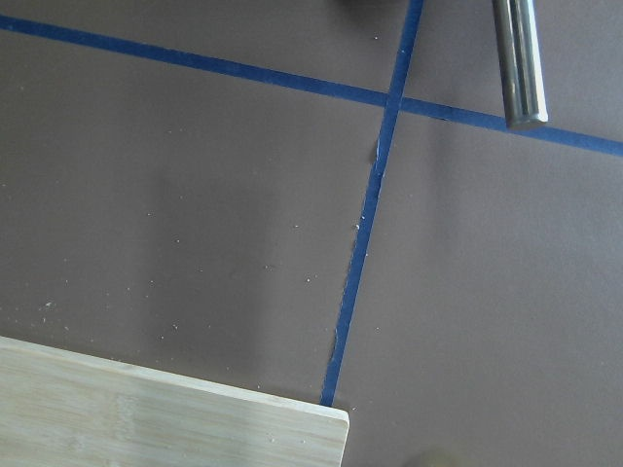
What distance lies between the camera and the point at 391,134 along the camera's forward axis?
0.333 metres

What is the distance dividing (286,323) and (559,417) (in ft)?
0.749

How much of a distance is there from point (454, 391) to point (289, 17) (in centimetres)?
31.1

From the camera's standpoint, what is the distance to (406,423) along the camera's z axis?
35.9cm

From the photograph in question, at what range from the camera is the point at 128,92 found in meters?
0.335

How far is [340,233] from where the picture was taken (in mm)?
343

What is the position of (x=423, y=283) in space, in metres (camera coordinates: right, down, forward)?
(0.085, 0.040, 0.346)

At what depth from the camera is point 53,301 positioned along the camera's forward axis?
0.355m

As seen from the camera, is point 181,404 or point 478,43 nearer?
point 478,43

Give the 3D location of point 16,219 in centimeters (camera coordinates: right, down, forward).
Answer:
(-23.0, -1.0, 34.8)

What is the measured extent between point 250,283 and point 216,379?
83 mm

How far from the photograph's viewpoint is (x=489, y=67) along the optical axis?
32.6 cm

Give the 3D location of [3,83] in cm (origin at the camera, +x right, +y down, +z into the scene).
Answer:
(-23.3, -11.2, 33.7)

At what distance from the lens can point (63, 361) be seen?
1.130 ft

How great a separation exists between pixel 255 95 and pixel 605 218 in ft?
0.909

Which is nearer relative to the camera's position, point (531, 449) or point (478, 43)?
point (478, 43)

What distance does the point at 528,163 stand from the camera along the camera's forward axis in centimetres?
33.3

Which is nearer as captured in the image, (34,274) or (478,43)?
(478,43)

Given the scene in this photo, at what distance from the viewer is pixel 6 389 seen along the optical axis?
0.348 meters

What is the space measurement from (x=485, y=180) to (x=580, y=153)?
0.072m

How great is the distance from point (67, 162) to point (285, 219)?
0.171 metres
